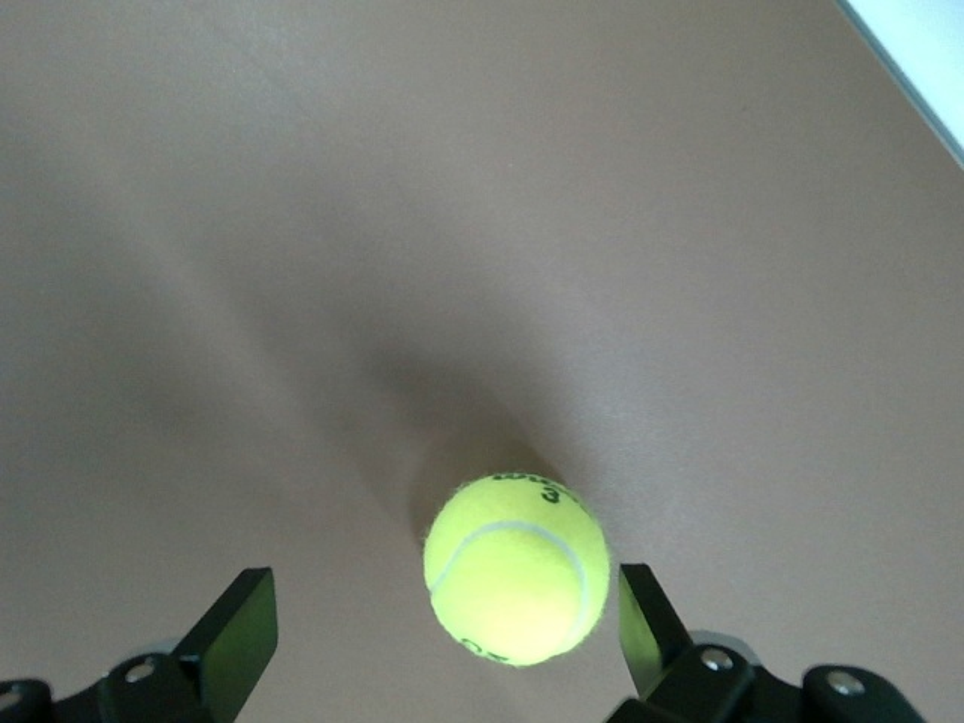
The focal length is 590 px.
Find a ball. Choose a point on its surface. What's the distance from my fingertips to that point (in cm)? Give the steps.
Where the fingertips would meet: at (447, 576), depth ≈ 16.4 cm
Ball: at (517, 567), depth ≈ 18.1 cm
Forward = object depth - fingertip depth = 18.1 - 16.4 = 1.7 cm
Right of the fingertips ≈ 2.1 cm
Down from the fingertips ≈ 0.3 cm
Total distance = √(forward² + right² + down²) = √(1.7² + 2.1² + 0.3²) = 2.7 cm
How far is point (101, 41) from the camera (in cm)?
25.0
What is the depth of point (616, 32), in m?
0.244
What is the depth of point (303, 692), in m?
0.242
